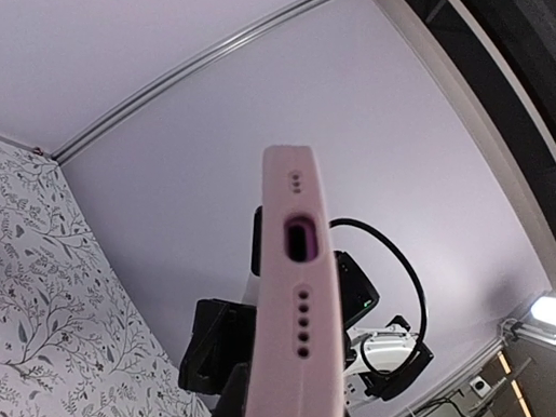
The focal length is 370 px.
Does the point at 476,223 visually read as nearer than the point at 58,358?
No

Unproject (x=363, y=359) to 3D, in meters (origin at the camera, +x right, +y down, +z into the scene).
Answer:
(0.102, 0.182, 0.412)

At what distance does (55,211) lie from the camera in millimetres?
647

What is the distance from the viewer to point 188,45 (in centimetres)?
77.6

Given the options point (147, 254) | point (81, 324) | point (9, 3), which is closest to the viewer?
point (9, 3)

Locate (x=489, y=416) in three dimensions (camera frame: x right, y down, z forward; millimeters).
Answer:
(2451, 2454, 3349)

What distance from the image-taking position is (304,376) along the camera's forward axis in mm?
57

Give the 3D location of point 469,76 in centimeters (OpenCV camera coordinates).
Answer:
(140.2, -95.6, 232.7)

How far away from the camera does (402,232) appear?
2.785 ft

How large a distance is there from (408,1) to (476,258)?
232.2 cm

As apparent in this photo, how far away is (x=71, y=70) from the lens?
0.586m

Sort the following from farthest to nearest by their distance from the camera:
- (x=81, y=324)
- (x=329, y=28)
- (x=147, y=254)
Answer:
(x=329, y=28) → (x=147, y=254) → (x=81, y=324)

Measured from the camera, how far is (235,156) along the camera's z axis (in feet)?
2.763

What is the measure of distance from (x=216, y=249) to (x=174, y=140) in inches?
10.71

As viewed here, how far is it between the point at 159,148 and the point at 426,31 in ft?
7.722

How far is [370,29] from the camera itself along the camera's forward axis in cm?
87.7

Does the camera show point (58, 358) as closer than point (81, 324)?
Yes

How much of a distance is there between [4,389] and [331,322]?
0.420m

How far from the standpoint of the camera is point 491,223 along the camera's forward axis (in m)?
0.858

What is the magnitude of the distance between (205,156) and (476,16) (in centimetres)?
186.7

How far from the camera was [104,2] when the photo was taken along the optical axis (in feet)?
1.588

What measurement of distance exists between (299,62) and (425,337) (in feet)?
2.482

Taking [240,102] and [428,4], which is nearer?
[240,102]
